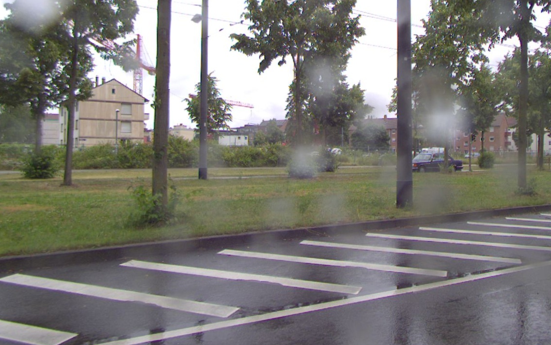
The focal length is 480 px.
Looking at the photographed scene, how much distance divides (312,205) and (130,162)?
1275 inches

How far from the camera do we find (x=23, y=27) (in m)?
16.5

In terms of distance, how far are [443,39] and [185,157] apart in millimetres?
24534

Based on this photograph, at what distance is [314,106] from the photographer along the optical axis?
37.7 meters

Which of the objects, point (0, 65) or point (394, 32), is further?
point (0, 65)

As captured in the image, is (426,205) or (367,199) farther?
(367,199)

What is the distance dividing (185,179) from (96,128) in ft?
208

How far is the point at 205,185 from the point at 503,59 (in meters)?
27.3

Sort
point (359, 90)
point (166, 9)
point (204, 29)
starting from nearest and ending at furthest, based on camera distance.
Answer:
point (166, 9), point (204, 29), point (359, 90)

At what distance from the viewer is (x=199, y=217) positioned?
26.6ft

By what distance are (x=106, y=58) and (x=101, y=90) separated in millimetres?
62582

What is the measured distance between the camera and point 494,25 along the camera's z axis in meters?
10.7

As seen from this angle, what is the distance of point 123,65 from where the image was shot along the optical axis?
18.1 meters

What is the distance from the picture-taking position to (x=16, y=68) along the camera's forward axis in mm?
25157

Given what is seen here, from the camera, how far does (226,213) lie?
8.50m

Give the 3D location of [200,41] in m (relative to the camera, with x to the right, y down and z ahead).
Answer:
(-3.07, -5.20, 19.61)

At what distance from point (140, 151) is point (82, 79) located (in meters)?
13.2

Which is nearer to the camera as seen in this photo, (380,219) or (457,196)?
(380,219)

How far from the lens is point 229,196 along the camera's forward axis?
11.8m

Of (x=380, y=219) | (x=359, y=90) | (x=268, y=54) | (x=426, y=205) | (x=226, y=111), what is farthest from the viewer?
(x=359, y=90)

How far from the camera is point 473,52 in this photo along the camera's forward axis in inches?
1008

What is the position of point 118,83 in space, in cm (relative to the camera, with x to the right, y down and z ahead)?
(-2513, -1384, 7794)

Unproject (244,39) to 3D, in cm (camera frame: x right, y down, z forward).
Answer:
(-142, -600, 2215)
